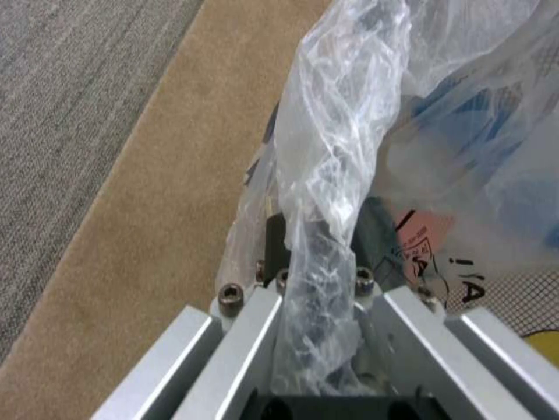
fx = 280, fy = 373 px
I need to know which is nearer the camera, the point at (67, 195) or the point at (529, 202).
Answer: the point at (529, 202)
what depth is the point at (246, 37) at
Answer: about 27.1 inches
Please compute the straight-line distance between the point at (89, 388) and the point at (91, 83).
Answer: about 15.2 inches
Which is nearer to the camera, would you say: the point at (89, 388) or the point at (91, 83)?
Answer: the point at (89, 388)
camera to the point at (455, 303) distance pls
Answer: about 8.9 inches
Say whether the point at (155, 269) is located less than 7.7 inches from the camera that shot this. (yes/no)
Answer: no
